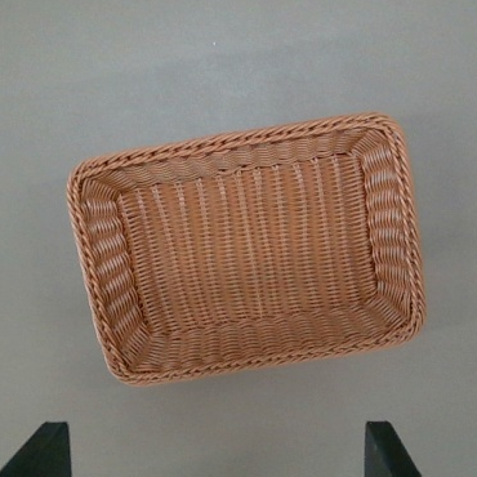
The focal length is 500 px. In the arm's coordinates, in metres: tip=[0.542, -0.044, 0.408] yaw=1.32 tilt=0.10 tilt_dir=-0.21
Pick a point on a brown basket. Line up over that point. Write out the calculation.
Brown basket: at (255, 248)
Going straight down, the gripper lands at: (239, 232)
Offset right in the image ~ 0.018 m
Offset up in the image ~ -0.018 m
Image right, in the arm's axes = (cos(yaw), sin(yaw)) = (cos(1.32), sin(1.32)) = (0.248, 0.969)
Image up, in the arm's axes = (-sin(yaw), cos(yaw)) = (-0.969, 0.248)
Move = offset right * image right + offset up * image up = 0.018 * (0.248, 0.969) + (-0.018) * (-0.969, 0.248) = (0.022, 0.013) m
Target = tip + move = (0.542, -0.044) + (0.022, 0.013) = (0.564, -0.031) m
Distance to move = sqrt(0.022**2 + 0.013**2) = 0.026 m
Lined up to begin with (within 0.02 m)? 0.026 >= 0.02, so no
